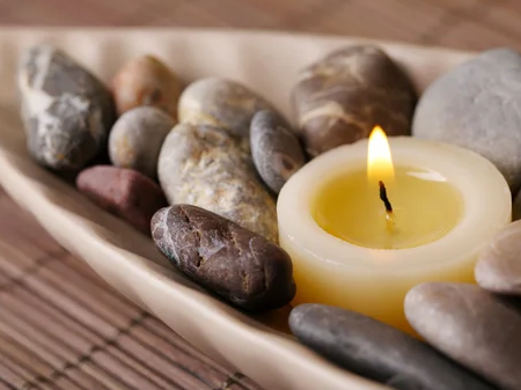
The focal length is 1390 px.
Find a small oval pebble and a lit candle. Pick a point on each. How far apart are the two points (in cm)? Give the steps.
Small oval pebble: at (225, 257), depth: about 28.3 cm
Lit candle: at (389, 220), depth: about 29.3 cm
Gap in the image plane: about 3.6 cm
Depth gap = 29.3 - 28.3 = 1.0 cm
Straight-line distance = sqrt(gap in the image plane^2 + depth gap^2) = sqrt(3.6^2 + 1.0^2) = 3.7 cm
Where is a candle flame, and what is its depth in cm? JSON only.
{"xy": [379, 159], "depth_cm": 29.7}
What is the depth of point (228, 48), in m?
0.359
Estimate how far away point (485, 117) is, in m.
0.309
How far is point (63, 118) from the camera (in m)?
0.335
